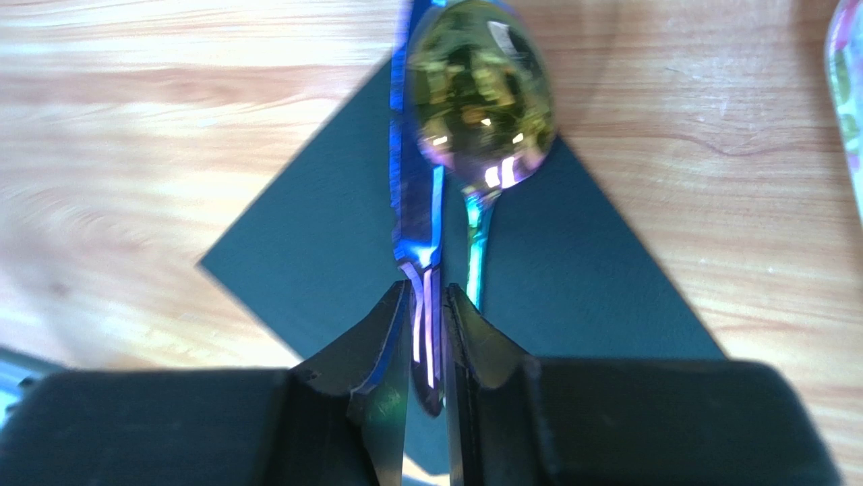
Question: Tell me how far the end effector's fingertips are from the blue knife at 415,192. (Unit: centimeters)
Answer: 3.7 centimeters.

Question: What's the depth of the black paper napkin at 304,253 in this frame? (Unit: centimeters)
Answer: 20.7 centimeters.

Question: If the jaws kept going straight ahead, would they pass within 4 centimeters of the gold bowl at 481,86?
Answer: No.

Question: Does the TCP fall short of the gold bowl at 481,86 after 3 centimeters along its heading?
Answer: No.

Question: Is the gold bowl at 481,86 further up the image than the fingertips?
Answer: Yes.

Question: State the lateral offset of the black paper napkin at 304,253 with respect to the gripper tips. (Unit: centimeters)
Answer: Left: 5.7 centimeters.

